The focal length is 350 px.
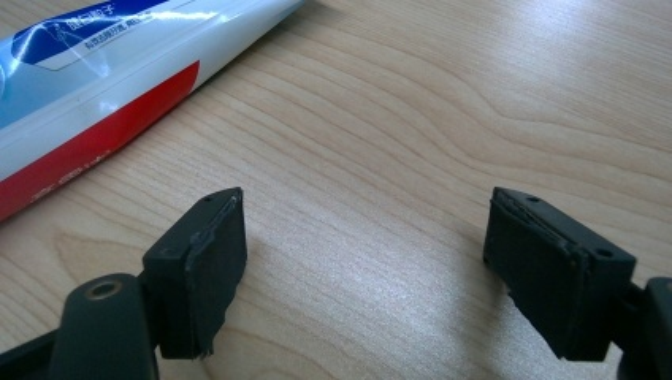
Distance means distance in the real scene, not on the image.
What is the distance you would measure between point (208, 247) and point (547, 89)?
142 millimetres

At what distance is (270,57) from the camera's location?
15.0cm

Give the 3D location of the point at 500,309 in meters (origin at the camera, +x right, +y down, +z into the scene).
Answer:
(0.047, 0.034, 0.098)

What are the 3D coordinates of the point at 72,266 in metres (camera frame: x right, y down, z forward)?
(-0.081, 0.024, 0.105)

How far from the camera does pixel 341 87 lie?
0.140 metres

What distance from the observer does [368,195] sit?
0.116 metres

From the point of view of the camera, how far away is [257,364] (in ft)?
0.301

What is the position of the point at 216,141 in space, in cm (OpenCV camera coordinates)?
(-4.4, -1.8, 12.8)

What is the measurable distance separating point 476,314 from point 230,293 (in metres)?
0.068

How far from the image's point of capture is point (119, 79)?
11.3 cm

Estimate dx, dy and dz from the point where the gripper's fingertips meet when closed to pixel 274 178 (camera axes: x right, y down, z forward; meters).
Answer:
(-0.030, -0.011, 0.008)

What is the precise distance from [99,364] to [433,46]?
0.157m

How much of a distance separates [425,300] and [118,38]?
0.420 ft

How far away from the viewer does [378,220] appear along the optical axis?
112 mm

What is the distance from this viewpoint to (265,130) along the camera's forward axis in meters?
0.130

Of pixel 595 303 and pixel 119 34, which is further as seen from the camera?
pixel 119 34

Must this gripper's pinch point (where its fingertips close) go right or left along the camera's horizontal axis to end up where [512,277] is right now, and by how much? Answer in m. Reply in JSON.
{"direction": "right", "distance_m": 0.032}

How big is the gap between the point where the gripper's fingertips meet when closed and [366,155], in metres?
0.022

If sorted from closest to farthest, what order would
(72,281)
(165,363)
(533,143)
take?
(165,363) → (72,281) → (533,143)

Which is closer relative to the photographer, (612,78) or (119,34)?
(119,34)

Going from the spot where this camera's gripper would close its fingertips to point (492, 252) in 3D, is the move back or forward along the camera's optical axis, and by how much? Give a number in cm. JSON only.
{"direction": "back", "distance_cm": 1.9}

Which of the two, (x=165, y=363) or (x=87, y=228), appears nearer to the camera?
(x=165, y=363)

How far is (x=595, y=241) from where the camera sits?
0.207ft

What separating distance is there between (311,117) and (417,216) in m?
0.055

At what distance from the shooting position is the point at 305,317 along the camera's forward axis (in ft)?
0.320

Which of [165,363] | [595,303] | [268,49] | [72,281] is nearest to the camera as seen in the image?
[595,303]

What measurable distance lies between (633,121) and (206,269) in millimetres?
158
